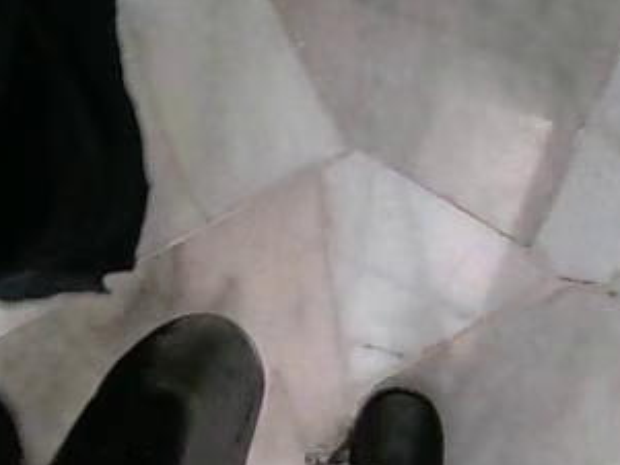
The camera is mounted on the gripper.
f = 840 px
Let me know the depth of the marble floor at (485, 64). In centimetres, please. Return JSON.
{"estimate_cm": 64.1}
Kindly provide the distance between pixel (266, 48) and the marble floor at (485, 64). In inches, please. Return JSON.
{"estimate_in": 6.6}
